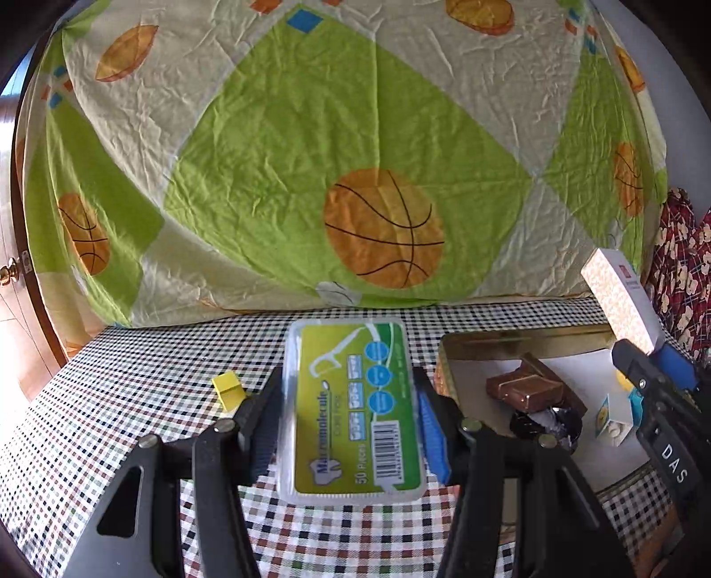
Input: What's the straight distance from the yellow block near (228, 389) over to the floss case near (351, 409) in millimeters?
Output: 199 millimetres.
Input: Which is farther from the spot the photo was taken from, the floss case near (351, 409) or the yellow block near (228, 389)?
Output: The yellow block.
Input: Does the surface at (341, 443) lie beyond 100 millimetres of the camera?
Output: No.
